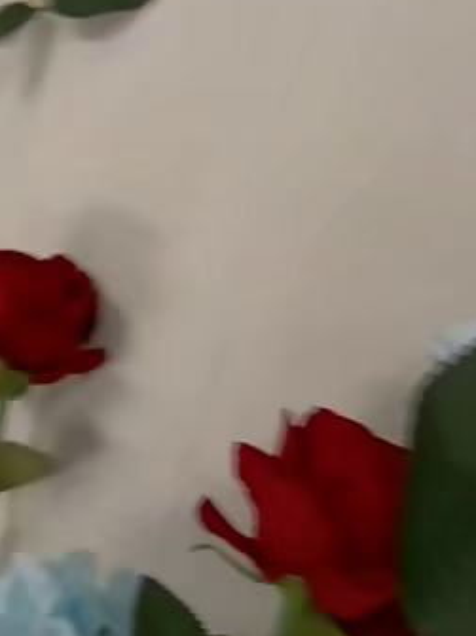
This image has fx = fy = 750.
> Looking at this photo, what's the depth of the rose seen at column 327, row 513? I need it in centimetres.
approx. 22.6 cm
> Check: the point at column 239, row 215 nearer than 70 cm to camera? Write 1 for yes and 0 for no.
1
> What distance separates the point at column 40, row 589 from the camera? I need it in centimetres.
approx. 28.6 cm
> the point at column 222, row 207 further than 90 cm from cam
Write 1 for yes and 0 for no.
0
